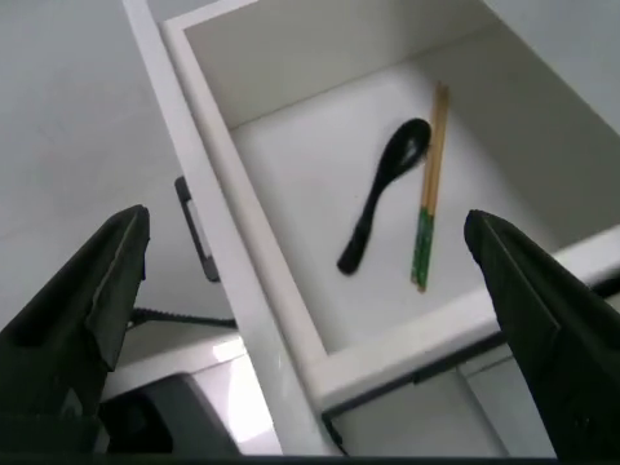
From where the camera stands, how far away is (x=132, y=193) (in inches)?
35.95

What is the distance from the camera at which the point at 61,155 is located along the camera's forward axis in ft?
3.199

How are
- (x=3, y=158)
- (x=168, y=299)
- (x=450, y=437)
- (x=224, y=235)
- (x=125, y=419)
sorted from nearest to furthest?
(x=224, y=235) → (x=125, y=419) → (x=450, y=437) → (x=168, y=299) → (x=3, y=158)

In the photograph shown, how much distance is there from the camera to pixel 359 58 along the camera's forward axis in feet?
1.503

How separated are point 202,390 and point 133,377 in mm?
90

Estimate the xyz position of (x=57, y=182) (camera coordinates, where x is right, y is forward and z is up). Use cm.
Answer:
(-59.2, 94.5, 11.7)

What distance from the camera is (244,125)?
1.553ft

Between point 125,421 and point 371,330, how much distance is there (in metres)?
0.361

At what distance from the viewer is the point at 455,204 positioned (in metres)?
0.425

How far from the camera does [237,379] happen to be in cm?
50.9

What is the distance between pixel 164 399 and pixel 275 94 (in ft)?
1.268

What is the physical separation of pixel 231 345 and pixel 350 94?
334 mm

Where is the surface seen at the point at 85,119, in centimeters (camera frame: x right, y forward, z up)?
(-56.0, 101.1, 28.3)

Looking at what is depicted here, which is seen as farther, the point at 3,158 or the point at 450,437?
the point at 3,158

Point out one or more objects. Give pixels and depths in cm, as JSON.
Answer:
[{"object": "spoon", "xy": [404, 147], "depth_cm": 42.7}]

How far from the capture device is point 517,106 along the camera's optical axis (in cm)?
47.0

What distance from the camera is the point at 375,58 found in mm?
466

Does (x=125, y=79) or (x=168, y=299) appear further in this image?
(x=125, y=79)
